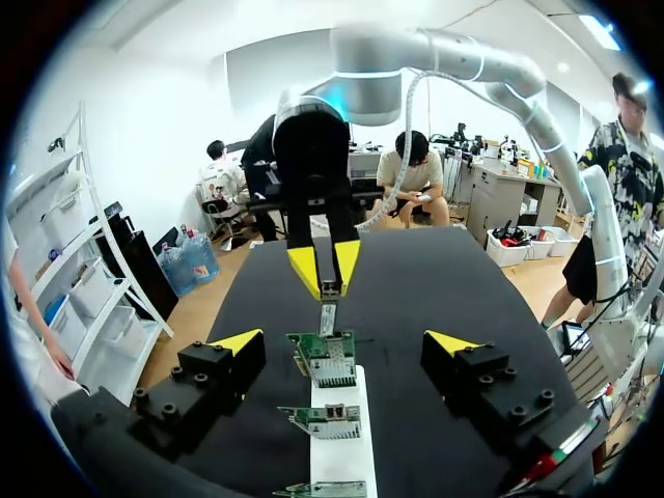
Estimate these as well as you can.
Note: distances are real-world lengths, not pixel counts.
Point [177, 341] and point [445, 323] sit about 169 cm from each other.
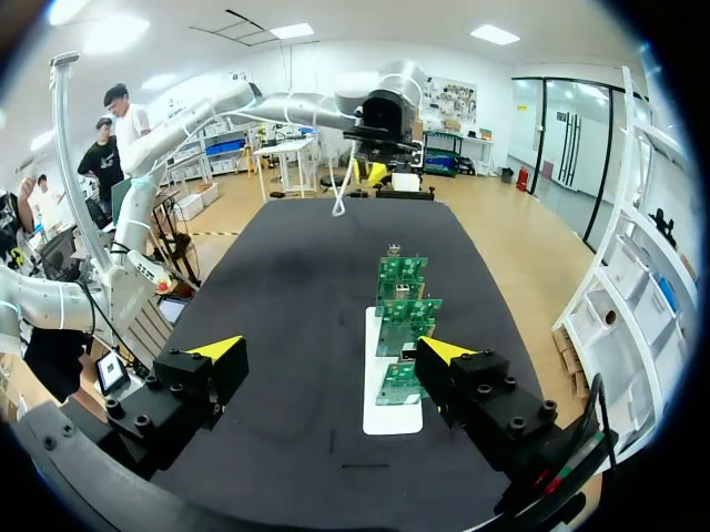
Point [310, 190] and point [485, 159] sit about 362 cm from each other.
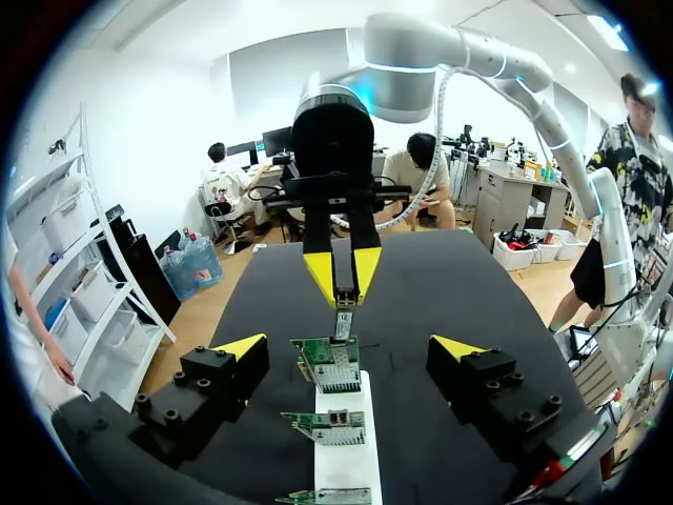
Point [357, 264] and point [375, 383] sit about 22 cm from each other.
